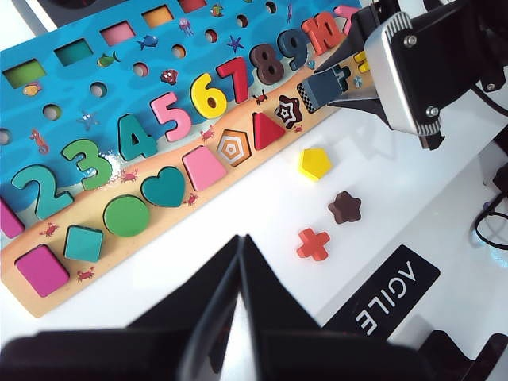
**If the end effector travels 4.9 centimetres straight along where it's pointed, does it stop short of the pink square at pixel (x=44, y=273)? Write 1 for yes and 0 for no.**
1

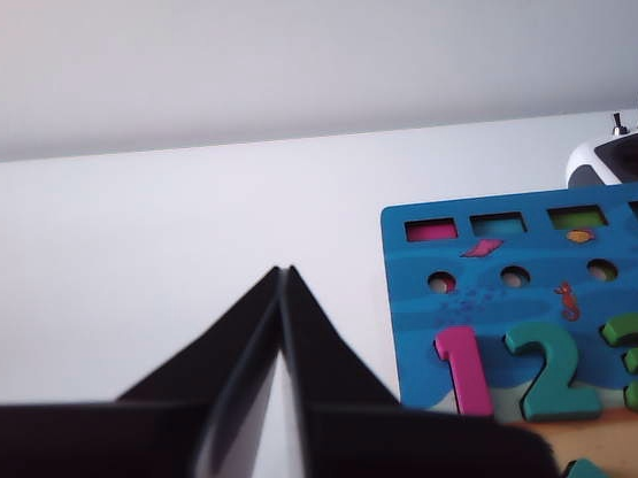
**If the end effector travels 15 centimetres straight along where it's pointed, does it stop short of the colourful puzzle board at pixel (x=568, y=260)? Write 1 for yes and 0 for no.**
0

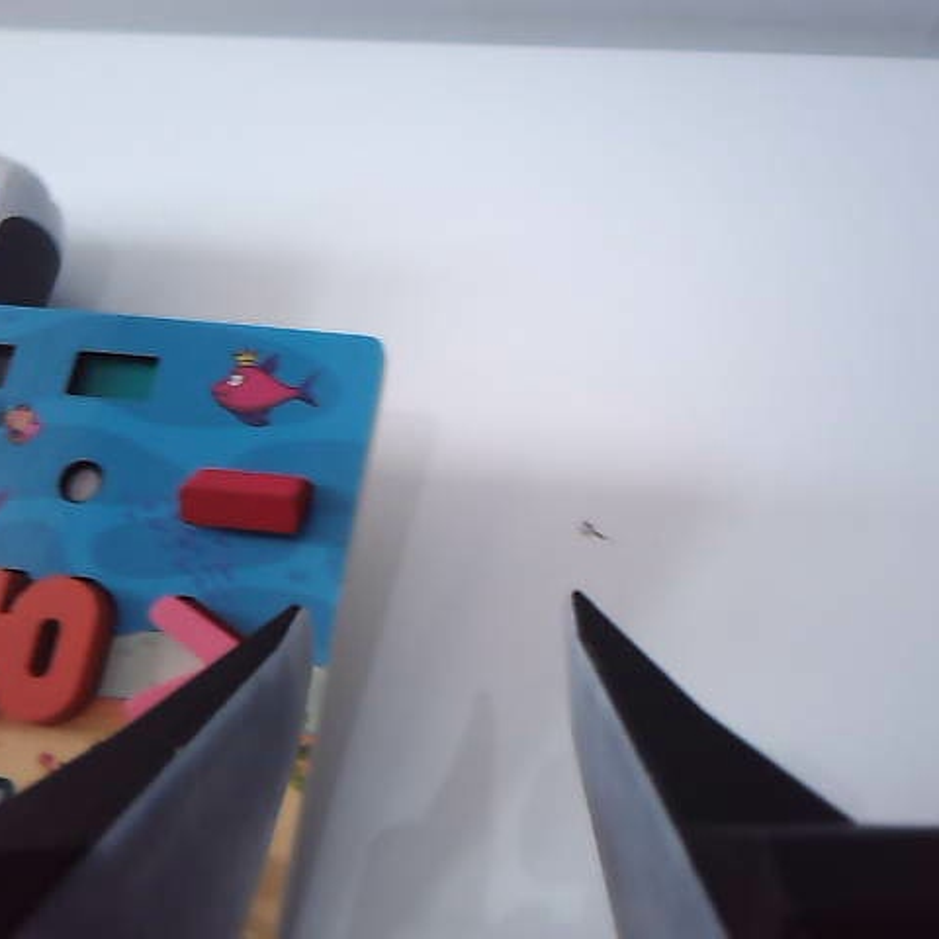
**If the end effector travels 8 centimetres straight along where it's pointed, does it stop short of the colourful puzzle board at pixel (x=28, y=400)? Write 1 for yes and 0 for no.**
1

